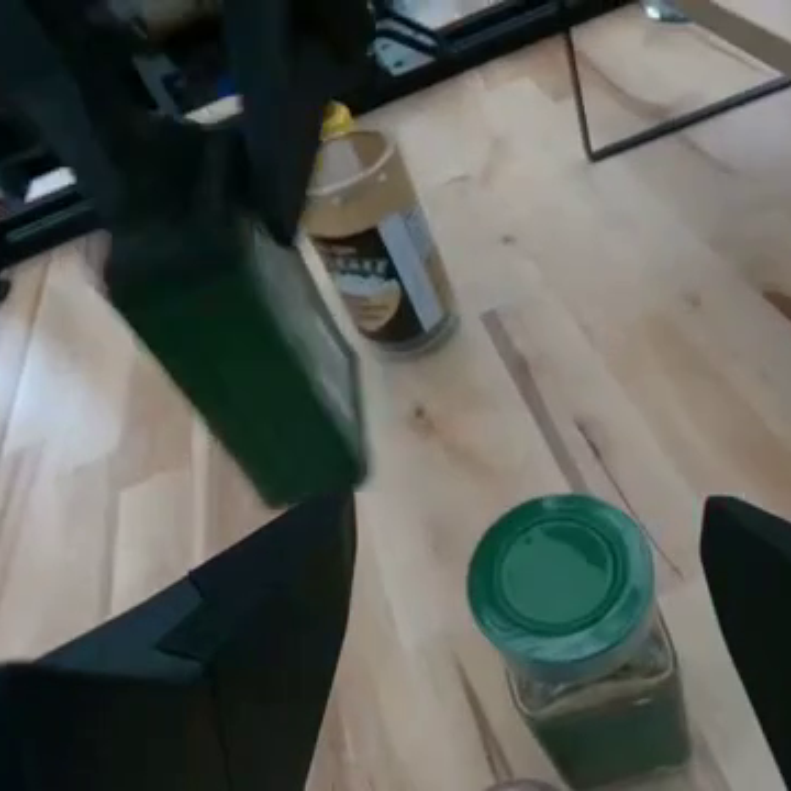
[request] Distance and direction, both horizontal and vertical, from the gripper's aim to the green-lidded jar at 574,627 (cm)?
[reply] 1.3 centimeters right, 4.7 centimeters down
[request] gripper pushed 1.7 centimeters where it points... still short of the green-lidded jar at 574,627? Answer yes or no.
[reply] yes
